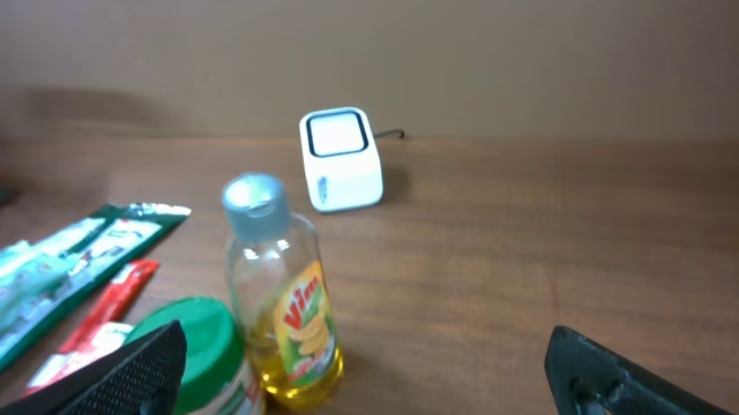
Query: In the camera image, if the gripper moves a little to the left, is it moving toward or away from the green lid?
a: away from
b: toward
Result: b
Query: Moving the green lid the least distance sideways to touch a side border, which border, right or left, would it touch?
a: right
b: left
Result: b
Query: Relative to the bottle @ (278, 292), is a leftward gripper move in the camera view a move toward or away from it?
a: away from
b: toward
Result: b
